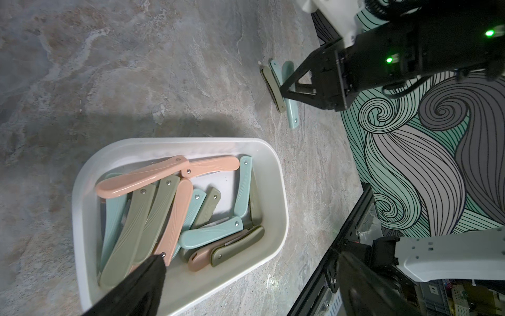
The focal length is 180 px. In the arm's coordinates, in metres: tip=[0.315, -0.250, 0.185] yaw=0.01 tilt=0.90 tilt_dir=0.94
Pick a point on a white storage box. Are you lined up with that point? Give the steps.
White storage box: at (281, 192)
Where the gripper would land if lowered vertically: (173, 227)
Gap right in the image ≈ 0.152 m
Gap up in the image ≈ 0.041 m
Image right, in the arm's axes = (cos(yaw), sin(yaw)) = (cos(0.01), sin(0.01)) = (1.000, 0.010)
Image up, in the arm's axes = (-sin(yaw), cos(yaw)) = (-0.010, 1.000)
Move = gap right × image right + gap up × image up = 0.152 × (1.000, 0.010) + 0.041 × (-0.010, 1.000) = (0.152, 0.043) m
Target = tip + move = (0.315, -0.250) + (0.152, 0.043) = (0.467, -0.207) m
Distance to move = √(0.152² + 0.043²) = 0.158 m
Lined up (within 0.02 m)? 0.158 ≥ 0.02, so no
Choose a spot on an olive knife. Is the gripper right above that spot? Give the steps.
Olive knife: at (274, 93)
Where the gripper would land if lowered vertically: (173, 227)
Gap right in the image ≈ 0.200 m
Gap up in the image ≈ 0.249 m
Image right, in the arm's axes = (cos(yaw), sin(yaw)) = (cos(0.01), sin(0.01)) = (1.000, 0.010)
Image up, in the arm's axes = (-sin(yaw), cos(yaw)) = (-0.010, 1.000)
Move = gap right × image right + gap up × image up = 0.200 × (1.000, 0.010) + 0.249 × (-0.010, 1.000) = (0.198, 0.251) m
Target = tip + move = (0.315, -0.250) + (0.198, 0.251) = (0.513, 0.001) m
Distance to move = √(0.198² + 0.251²) = 0.320 m
Lined up (within 0.02 m)? 0.320 ≥ 0.02, so no
